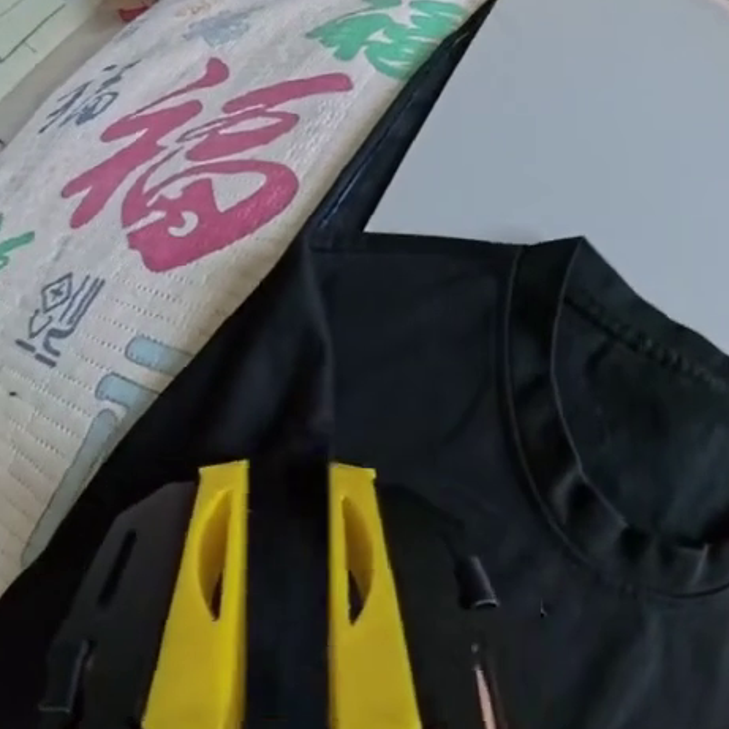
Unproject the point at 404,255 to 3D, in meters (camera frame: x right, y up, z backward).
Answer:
(0.023, 0.062, -0.254)

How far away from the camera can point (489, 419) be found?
21.3 cm

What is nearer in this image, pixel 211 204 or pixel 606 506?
pixel 606 506

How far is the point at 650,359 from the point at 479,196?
139 mm

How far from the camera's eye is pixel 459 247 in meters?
0.253

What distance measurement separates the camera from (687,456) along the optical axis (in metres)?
0.200

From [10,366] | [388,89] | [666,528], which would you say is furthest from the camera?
[388,89]

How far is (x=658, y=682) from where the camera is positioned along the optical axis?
0.510ft

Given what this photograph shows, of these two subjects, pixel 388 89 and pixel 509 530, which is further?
pixel 388 89

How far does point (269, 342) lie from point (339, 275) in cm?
5.7

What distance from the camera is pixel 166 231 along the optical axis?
0.301 meters

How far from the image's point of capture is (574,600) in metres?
0.175

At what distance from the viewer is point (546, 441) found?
20.4 cm

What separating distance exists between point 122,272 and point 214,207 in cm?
7.9

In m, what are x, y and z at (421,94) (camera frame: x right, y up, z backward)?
(0.051, 0.220, -0.339)

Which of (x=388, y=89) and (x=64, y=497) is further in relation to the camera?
(x=388, y=89)

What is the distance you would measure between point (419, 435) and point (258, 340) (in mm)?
93

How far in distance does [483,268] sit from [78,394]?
0.254 meters

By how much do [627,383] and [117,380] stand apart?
29.0 centimetres

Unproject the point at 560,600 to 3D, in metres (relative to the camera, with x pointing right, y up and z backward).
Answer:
(0.094, -0.100, -0.176)

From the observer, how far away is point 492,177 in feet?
0.940

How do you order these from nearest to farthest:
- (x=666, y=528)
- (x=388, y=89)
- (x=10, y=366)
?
(x=666, y=528), (x=10, y=366), (x=388, y=89)

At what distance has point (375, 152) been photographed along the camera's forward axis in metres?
0.307
